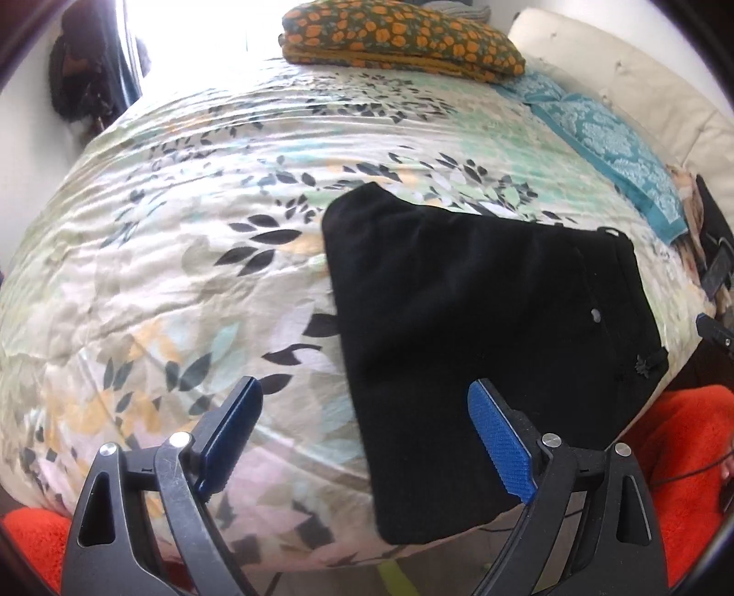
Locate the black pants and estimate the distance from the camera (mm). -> column 482, row 330, 171 millimeters
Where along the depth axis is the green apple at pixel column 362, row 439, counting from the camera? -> No green apple in view, so I can't say.
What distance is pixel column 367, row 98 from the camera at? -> Roughly 533 millimeters.
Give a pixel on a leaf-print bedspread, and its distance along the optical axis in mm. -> column 184, row 257, 231 millimeters
